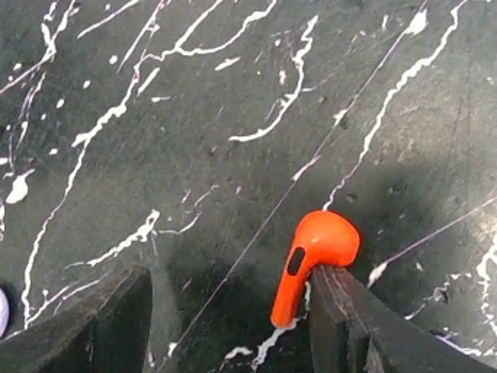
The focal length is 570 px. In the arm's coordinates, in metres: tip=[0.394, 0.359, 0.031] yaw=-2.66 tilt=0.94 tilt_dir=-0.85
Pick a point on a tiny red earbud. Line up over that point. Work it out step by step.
Tiny red earbud: at (326, 238)
Where the gripper would land: (243, 272)
Gap right in the image ≈ 0.025 m
Gap up in the image ≈ 0.009 m
Image right, in the arm's axes = (cos(yaw), sin(yaw)) = (cos(-2.66), sin(-2.66)) = (-0.886, -0.463)
Image up, in the arm's axes = (-sin(yaw), cos(yaw)) = (0.463, -0.886)
Move = gap right × image right + gap up × image up = 0.025 × (-0.886, -0.463) + 0.009 × (0.463, -0.886) = (-0.018, -0.020) m
Target = tip + move = (0.394, 0.359) + (-0.018, -0.020) = (0.376, 0.339) m
Distance to move = √((-0.018)² + (-0.020)²) = 0.027 m
Already lined up (within 0.02 m)? 0.027 ≥ 0.02, so no
